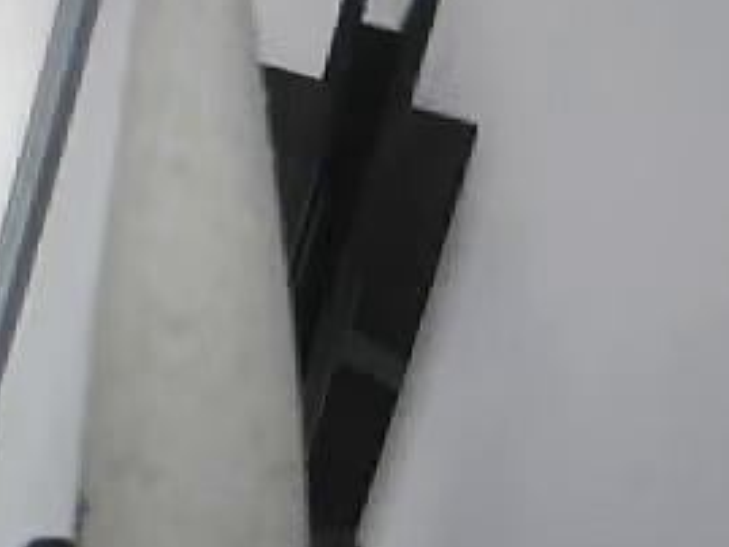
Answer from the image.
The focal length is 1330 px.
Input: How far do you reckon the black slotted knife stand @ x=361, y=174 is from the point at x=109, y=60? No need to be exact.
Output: 0.15 m
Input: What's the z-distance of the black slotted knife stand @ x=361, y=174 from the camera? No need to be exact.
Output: 0.27 m
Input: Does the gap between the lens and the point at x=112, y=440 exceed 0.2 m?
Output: no
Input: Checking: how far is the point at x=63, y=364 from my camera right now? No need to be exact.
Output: 0.39 m
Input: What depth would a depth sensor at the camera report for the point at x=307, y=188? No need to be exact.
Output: 0.27 m
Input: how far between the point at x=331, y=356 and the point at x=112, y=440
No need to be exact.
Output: 0.18 m
